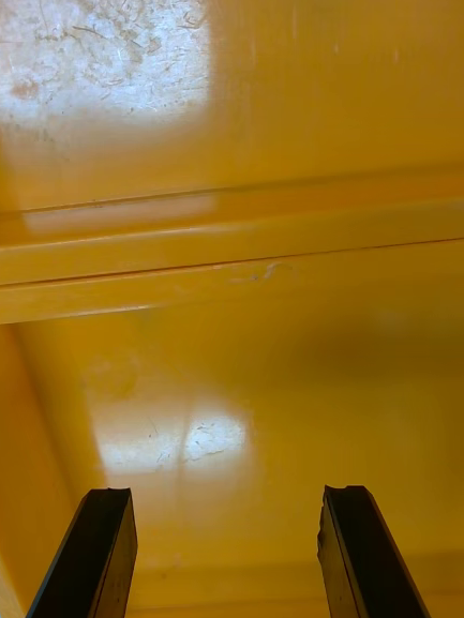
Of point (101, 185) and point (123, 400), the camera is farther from point (123, 400).
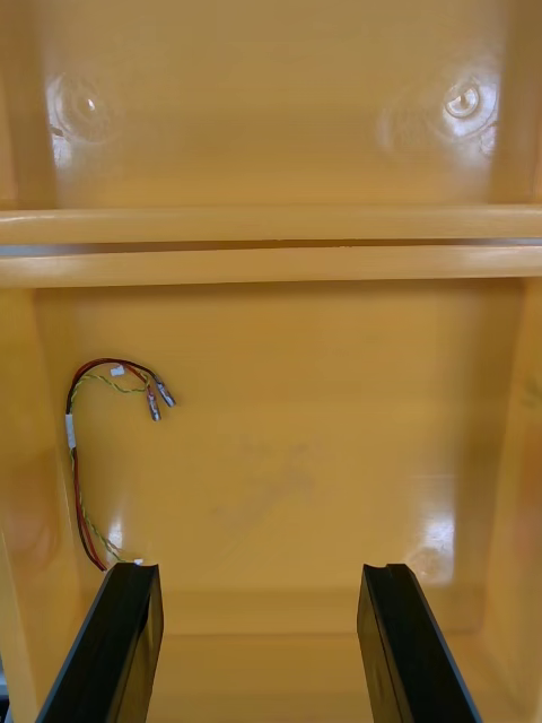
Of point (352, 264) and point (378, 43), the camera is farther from point (378, 43).
